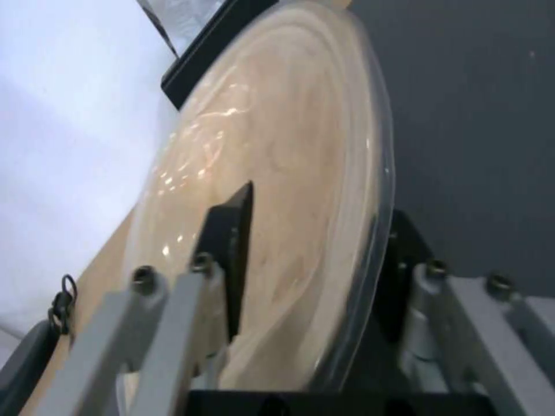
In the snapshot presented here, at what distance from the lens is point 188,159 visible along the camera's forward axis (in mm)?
205

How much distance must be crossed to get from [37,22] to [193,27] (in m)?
0.268

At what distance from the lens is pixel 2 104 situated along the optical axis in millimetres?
468

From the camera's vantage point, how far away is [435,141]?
0.157 metres

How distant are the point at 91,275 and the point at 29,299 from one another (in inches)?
6.68

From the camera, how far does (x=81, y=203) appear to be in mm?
549

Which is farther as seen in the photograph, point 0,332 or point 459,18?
point 0,332

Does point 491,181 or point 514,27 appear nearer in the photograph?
point 491,181

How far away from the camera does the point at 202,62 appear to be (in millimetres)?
404

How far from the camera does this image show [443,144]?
152 mm

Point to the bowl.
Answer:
[289,145]

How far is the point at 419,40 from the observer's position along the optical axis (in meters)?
0.213

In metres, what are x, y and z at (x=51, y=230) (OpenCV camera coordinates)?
(-0.441, 0.031, 0.542)

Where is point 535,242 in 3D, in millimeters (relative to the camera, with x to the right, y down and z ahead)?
(99, 10, 105)

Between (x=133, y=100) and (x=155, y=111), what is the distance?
1.59 inches

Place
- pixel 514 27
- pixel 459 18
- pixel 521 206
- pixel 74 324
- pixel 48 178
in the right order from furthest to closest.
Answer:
pixel 48 178, pixel 74 324, pixel 459 18, pixel 514 27, pixel 521 206

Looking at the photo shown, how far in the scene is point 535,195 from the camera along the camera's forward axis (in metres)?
0.112

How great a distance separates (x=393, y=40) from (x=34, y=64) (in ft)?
1.862
